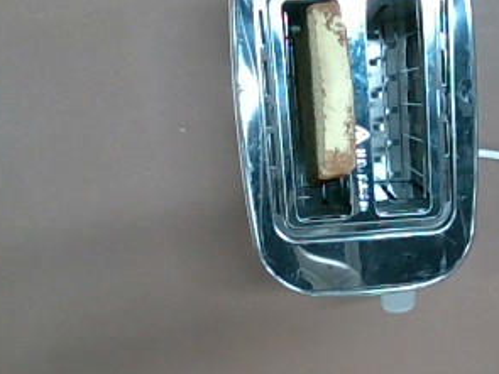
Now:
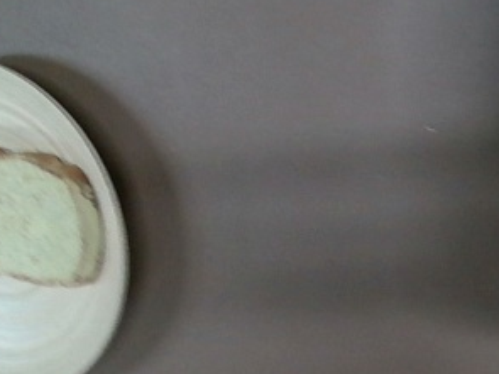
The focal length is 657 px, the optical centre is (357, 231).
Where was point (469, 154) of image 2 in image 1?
[217, 145]
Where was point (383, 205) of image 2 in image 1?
[153, 195]
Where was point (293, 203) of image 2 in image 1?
[74, 204]
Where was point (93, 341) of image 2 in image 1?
out of view
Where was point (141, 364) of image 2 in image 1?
out of view
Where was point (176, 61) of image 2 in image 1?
out of view
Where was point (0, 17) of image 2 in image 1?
out of view
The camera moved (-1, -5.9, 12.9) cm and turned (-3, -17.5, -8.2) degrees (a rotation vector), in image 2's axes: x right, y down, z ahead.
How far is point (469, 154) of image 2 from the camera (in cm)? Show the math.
Same point in image 1: (217, 145)
Lens distortion: small
Without the rotation = (217, 145) rotated by (3, 17.5, 8.2) degrees = (435, 106)
Parallax in y = 106 - 154 = -48 px
Pixels from centre = 106 - 231 = -125 px
Depth = (focal length · move down - pixels from centre · move ahead) / parallax = (657 · (-5.9) - (-125) · 12.9) / (-48) = (-3876.3 - (-1612.5)) / (-48) = -2263.8 / (-48) = 47.2 cm
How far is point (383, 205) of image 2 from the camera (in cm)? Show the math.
Same point in image 1: (153, 195)
Lens distortion: small
Without the rotation = (153, 195) rotated by (3, 17.5, 8.2) degrees = (368, 149)
Parallax in y = 149 - 205 = -56 px
Pixels from centre = 149 - 231 = -82 px
Depth = (focal length · move down - pixels from centre · move ahead) / parallax = (657 · (-5.9) - (-82) · 12.9) / (-56) = (-3876.3 - (-1057.8)) / (-56) = -2818.5 / (-56) = 50.3 cm
